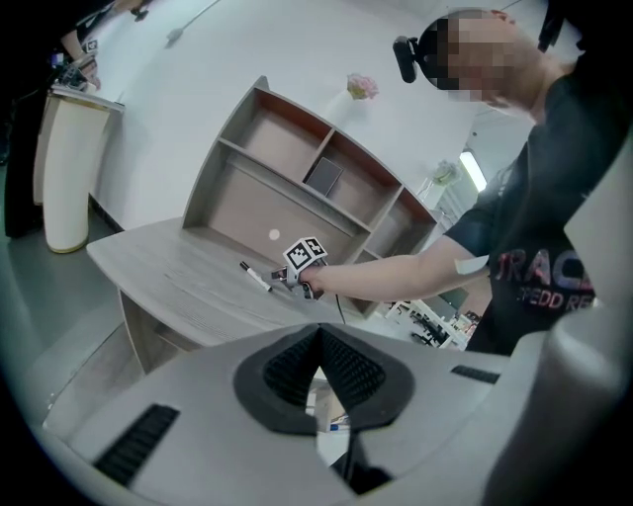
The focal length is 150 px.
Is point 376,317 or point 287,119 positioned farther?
point 376,317

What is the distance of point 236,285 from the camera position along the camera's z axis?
1.193 ft

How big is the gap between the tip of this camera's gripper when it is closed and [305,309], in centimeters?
36.4

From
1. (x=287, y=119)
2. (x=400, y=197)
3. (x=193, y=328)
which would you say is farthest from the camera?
(x=400, y=197)

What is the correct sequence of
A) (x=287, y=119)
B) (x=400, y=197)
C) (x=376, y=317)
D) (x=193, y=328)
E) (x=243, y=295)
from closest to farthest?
(x=193, y=328) < (x=243, y=295) < (x=287, y=119) < (x=400, y=197) < (x=376, y=317)

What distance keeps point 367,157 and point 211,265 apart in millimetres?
571

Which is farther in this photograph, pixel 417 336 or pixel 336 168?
pixel 417 336

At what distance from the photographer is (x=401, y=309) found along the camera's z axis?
321.3 centimetres

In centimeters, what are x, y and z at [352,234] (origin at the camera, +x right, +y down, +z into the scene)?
(14.3, -7.0, 58.2)

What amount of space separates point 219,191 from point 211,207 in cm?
6.8

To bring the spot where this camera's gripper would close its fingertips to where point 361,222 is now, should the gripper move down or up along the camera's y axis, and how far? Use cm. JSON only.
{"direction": "up", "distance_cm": 14.9}

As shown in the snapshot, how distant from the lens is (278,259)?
0.608 meters

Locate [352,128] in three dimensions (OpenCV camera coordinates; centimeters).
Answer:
(14.1, -48.6, 48.0)

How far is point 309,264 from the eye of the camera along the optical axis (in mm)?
393

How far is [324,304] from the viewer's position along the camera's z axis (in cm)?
54.1

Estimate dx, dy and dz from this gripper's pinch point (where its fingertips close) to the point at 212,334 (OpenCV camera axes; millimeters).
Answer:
(-195, 94, 105)

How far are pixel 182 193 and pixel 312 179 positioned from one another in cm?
56.2

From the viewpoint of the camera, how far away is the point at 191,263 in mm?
317

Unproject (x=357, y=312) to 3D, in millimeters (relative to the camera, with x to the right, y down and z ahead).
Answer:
(182, 270, 627)

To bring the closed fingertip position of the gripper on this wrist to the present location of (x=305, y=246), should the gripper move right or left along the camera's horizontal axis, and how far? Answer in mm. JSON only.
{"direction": "left", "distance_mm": 39}

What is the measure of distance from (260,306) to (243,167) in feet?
1.549

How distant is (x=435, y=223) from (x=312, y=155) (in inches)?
21.71

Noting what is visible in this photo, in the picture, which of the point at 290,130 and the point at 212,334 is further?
the point at 290,130

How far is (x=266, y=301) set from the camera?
0.380 m

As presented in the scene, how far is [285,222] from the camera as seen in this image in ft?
1.842

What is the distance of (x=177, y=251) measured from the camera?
31.2 centimetres

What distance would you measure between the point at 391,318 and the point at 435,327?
100.3 centimetres
